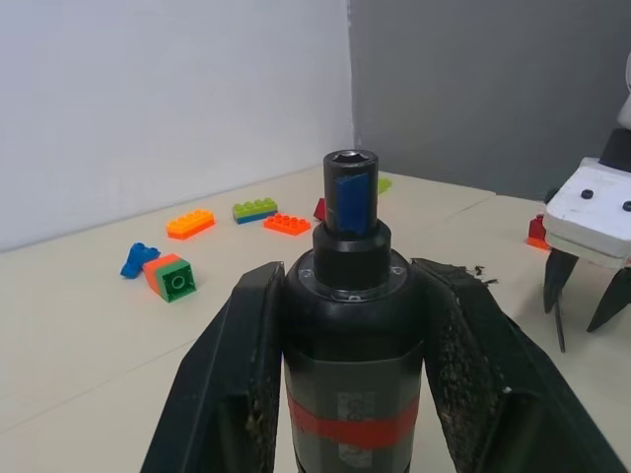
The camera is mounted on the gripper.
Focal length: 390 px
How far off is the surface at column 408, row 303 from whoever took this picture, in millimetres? 79mm.
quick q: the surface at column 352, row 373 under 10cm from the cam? Yes.
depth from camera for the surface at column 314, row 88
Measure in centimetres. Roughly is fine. 78cm.
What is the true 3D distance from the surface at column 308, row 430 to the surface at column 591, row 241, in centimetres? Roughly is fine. 19cm.
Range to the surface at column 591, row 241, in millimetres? 201mm.
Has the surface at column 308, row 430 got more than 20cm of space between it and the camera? No.
